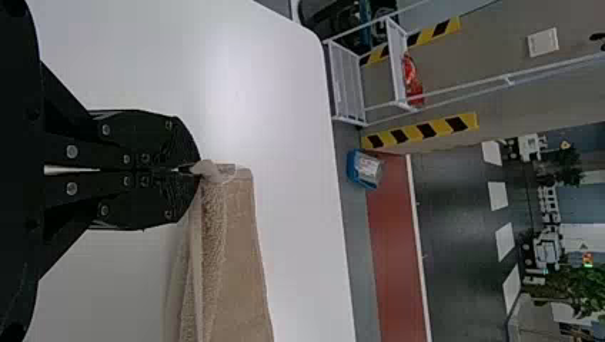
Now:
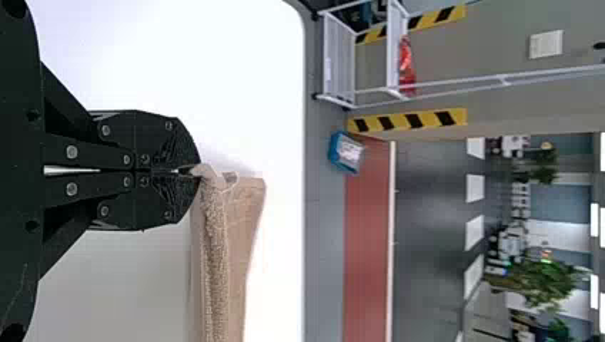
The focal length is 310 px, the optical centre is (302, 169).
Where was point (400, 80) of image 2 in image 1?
[407, 93]
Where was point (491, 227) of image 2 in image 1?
[521, 234]
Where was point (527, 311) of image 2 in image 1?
[578, 324]
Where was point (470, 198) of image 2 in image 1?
[494, 207]
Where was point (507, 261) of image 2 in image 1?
[545, 269]
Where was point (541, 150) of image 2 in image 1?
[561, 150]
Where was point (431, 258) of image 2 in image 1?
[464, 271]
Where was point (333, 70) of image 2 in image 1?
[342, 92]
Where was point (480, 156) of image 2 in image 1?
[497, 162]
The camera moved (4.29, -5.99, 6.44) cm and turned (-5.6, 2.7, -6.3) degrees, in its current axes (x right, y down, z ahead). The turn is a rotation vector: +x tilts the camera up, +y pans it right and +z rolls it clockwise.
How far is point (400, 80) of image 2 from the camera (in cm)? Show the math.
Match in image 1: (407, 93)
Lens distortion: small
Without the rotation = (407, 93) rotated by (5.6, -2.7, 6.3) degrees = (403, 73)
Disparity in y = 73 - 80 = -7 px, too small to triangulate
Depth by eye ~ 180.8 cm
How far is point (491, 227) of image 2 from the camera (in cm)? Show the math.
Match in image 1: (521, 234)
Lens distortion: small
Without the rotation = (521, 234) rotated by (5.6, -2.7, 6.3) degrees = (490, 223)
Disparity in y = 223 - 227 = -4 px, too small to triangulate
Depth by eye ~ 817.7 cm
